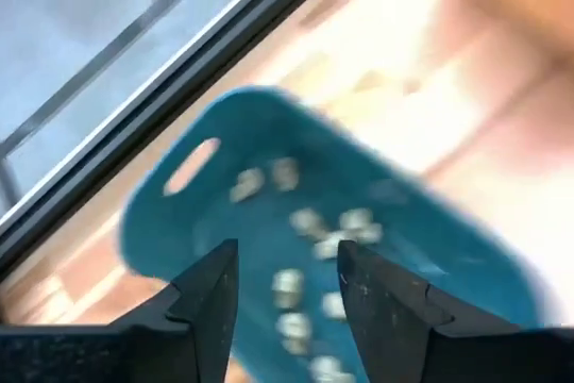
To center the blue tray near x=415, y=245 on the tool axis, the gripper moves 6.6 centimetres to the right and 2.5 centimetres down.
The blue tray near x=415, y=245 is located 8.8 centimetres from the end effector's fingertips.
